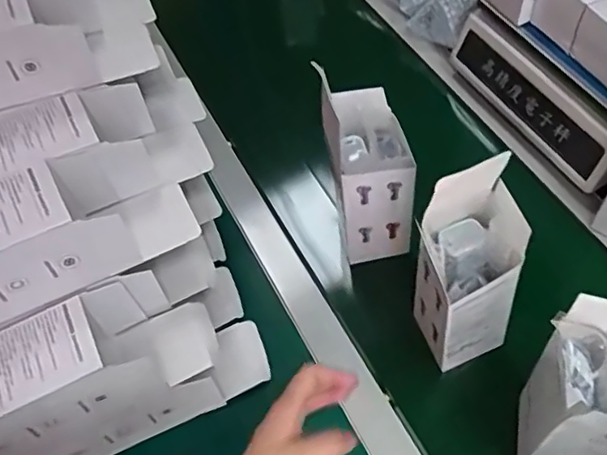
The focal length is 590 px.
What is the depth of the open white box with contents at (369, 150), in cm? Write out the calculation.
Endpoints: (316, 62), (352, 264)
Physical size ≈ 21.4 cm
Size in the image = sqrt((352 - 316)^2 + (264 - 62)^2) = 205 px
Distance = focal length * physical size / size in the image = 590 * 21.4 / 205 = 61.6 cm
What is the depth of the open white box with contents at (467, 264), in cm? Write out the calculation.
Endpoints: (479, 163), (464, 363)
Physical size ≈ 17.7 cm
Size in the image = sqrt((479 - 464)^2 + (363 - 163)^2) = 201 px
Distance = focal length * physical size / size in the image = 590 * 17.7 / 201 = 52.0 cm
